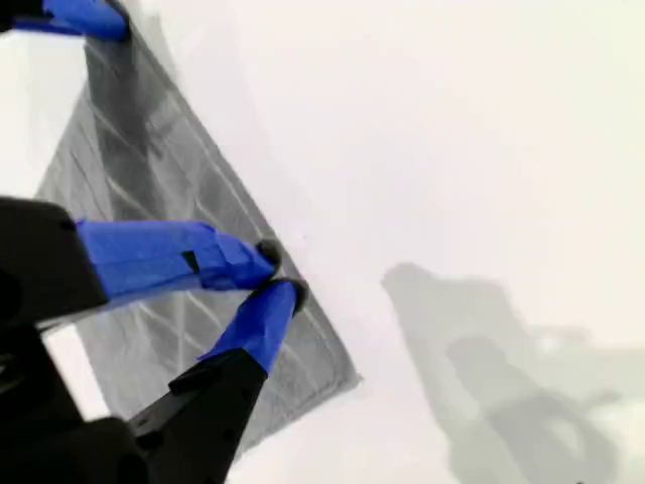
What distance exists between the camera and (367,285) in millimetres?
159

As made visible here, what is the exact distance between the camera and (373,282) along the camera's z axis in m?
0.157

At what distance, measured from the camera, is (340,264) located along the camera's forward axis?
0.540ft

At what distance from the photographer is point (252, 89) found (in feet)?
0.579

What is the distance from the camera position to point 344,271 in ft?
0.539
